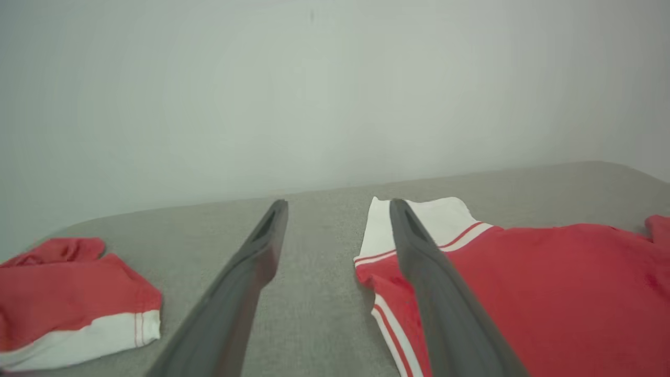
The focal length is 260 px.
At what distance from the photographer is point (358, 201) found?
0.35 meters

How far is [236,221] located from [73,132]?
1.176 feet

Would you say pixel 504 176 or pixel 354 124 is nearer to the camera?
pixel 504 176

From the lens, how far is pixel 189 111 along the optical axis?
43.1cm

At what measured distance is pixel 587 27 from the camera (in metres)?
0.51

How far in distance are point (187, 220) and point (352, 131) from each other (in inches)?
13.22

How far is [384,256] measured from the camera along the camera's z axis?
0.776 feet

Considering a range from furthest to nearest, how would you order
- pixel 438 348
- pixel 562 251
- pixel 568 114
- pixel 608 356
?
pixel 568 114 > pixel 562 251 > pixel 608 356 > pixel 438 348

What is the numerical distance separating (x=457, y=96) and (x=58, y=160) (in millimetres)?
765

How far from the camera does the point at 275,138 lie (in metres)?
0.48

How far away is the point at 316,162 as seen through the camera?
0.52 m

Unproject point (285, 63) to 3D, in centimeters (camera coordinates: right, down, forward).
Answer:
(-8.5, -23.4, 42.9)

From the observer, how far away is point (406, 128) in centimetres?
53.2

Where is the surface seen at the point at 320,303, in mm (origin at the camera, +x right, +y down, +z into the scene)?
(-12, 88, 211)

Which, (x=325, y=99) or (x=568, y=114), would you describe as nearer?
(x=325, y=99)

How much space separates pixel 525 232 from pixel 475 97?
1.264 feet

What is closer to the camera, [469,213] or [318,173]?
[469,213]

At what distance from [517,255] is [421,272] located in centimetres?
22.9

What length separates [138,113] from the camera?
1.361 feet

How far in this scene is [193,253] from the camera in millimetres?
267

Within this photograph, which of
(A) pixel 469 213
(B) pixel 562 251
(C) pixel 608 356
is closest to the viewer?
(C) pixel 608 356

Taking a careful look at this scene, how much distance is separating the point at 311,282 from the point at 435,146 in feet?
1.52

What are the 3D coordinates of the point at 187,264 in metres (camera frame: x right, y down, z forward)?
(-0.149, 0.066, 0.253)
